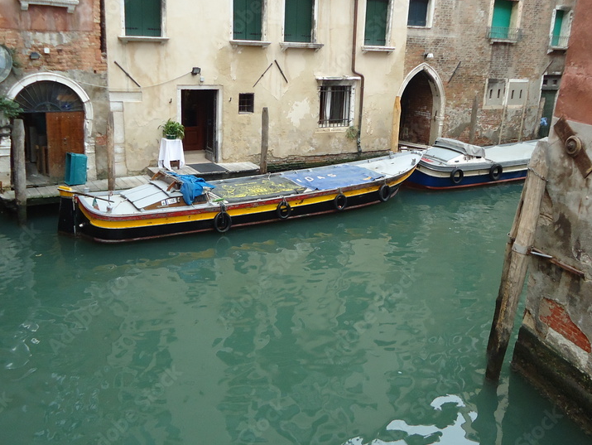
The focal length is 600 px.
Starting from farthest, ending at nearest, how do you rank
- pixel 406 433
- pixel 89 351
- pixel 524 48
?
1. pixel 524 48
2. pixel 89 351
3. pixel 406 433

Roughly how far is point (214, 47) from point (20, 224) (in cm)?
536

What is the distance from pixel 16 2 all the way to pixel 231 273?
6330 millimetres

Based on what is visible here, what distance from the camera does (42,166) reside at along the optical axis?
12274mm

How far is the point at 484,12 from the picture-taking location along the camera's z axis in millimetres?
16249

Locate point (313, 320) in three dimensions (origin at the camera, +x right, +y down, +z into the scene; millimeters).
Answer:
(241, 1339, 8296)

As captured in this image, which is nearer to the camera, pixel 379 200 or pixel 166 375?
pixel 166 375

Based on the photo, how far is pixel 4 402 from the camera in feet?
21.0

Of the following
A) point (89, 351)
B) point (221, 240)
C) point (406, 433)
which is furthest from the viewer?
point (221, 240)

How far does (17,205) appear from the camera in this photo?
1088 cm

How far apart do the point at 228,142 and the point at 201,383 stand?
25.6ft

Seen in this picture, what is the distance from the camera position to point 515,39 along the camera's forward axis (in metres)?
17.0

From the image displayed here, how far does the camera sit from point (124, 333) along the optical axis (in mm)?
7825

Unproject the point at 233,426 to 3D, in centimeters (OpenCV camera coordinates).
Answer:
(-63, 206, 615)

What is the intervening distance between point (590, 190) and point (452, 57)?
11.6 m

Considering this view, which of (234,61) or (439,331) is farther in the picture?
(234,61)

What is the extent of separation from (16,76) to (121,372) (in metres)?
6.88

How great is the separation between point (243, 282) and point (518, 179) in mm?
9344

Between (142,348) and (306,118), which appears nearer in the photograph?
(142,348)

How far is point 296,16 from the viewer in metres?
13.8

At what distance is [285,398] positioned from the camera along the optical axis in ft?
21.7

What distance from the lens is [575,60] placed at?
556 centimetres

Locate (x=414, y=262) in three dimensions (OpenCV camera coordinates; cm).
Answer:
(205, 69, 1041)
